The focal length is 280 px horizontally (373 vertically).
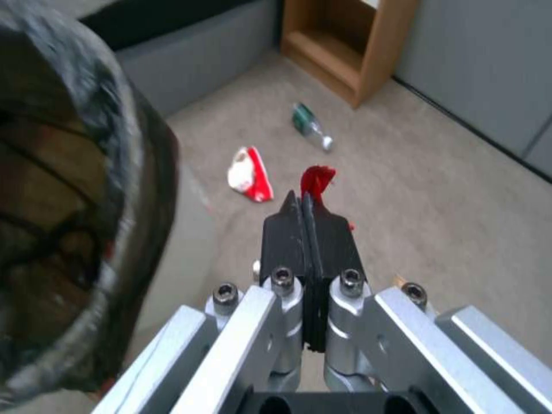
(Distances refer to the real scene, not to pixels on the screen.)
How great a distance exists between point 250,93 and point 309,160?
0.192 m

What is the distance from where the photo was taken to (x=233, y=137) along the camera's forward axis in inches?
24.06

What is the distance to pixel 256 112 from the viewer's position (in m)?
0.657

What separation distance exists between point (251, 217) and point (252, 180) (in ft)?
0.196

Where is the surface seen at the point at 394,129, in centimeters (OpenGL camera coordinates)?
(32.0, 16.0, -76.9)

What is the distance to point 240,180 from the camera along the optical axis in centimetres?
56.7

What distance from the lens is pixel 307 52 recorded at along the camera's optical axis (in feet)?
2.456

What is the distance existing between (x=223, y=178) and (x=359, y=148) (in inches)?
13.91

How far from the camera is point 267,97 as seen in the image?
68.6 centimetres

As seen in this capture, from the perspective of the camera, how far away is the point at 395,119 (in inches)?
30.66

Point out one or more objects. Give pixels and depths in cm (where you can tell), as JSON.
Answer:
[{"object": "crushed cup", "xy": [250, 173], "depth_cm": 57.5}, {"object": "small red scrap", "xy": [317, 178]}]

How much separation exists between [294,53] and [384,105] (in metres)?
0.272

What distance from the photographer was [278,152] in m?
0.623

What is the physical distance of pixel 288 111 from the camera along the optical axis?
26.83 inches

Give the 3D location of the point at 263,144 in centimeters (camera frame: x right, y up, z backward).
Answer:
(-3.0, 10.6, -62.3)
